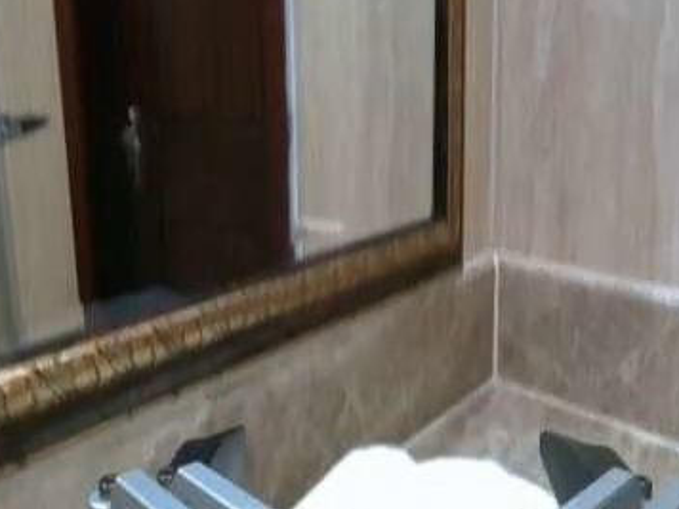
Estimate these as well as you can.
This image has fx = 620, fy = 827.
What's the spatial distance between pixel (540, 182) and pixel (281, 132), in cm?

42.2 centimeters

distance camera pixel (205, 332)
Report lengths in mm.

426 millimeters

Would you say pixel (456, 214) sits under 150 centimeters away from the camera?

Yes

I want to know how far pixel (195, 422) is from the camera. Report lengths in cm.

43.5 centimeters

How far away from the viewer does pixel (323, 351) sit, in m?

0.524 meters

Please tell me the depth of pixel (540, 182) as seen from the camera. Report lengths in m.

0.697 meters

